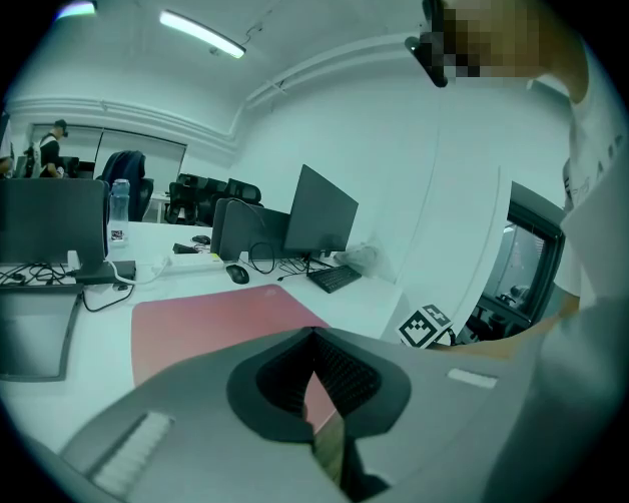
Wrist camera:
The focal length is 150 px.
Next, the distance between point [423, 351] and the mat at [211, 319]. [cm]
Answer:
38.2
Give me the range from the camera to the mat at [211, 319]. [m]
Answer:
0.286
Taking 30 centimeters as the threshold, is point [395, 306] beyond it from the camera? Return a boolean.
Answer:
true
